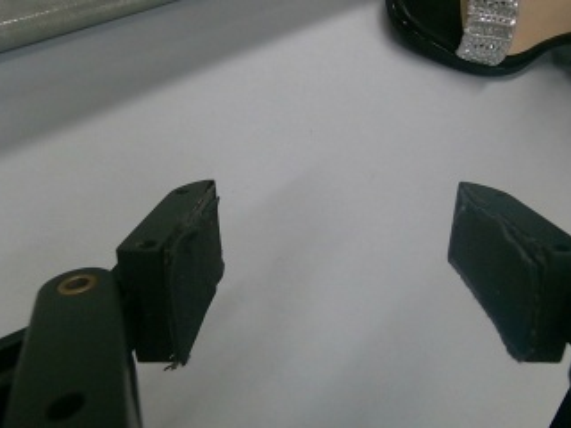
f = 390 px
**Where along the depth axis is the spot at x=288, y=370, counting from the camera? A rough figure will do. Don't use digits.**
Fifteen centimetres.

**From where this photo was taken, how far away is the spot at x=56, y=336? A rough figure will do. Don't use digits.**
Six centimetres.

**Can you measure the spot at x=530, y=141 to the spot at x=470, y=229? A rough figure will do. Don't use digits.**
Eighteen centimetres.

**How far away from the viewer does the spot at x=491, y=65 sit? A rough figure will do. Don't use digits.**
Twenty-four centimetres.

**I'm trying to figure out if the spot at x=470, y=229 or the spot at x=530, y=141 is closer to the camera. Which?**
The spot at x=470, y=229.

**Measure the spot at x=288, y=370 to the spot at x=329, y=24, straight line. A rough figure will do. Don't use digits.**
Twenty centimetres.

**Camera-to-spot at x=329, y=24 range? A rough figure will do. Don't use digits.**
Twenty-three centimetres.

